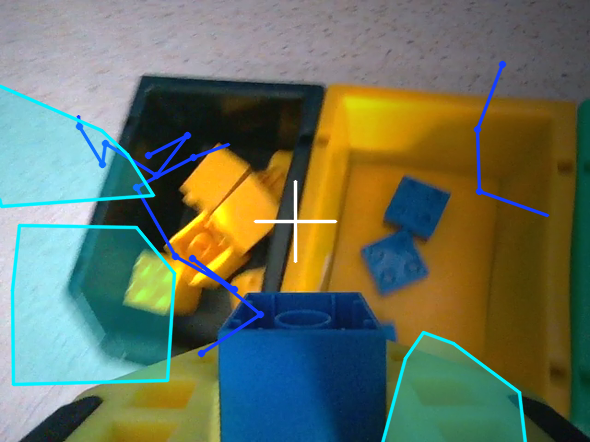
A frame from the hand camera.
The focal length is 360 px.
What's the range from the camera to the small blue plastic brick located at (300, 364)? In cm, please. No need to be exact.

~6 cm

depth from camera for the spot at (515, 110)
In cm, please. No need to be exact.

~17 cm

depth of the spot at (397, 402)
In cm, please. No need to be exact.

~6 cm

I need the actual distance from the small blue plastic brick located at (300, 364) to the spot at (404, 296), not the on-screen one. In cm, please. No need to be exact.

~18 cm

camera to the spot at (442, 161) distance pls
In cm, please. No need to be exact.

~23 cm

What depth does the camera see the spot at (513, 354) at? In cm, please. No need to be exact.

~17 cm

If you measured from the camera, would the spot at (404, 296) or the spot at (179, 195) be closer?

the spot at (404, 296)

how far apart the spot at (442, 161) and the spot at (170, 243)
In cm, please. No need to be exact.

~18 cm

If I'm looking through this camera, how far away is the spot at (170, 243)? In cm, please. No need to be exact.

~23 cm

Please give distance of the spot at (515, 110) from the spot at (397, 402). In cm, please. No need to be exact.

~16 cm

